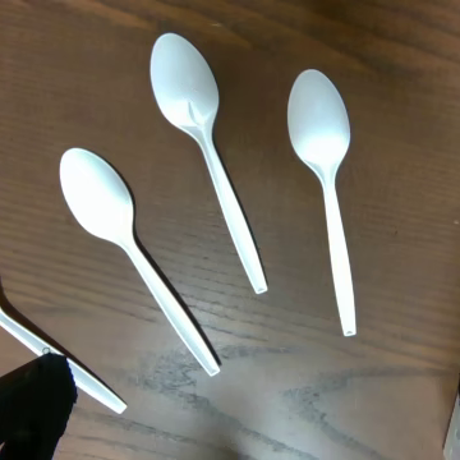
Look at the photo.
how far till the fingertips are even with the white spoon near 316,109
About 18.8 centimeters along the axis.
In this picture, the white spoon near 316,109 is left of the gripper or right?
Easy: right.
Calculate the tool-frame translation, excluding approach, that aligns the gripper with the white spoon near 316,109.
It's 3.4 centimeters right and 2.8 centimeters up.
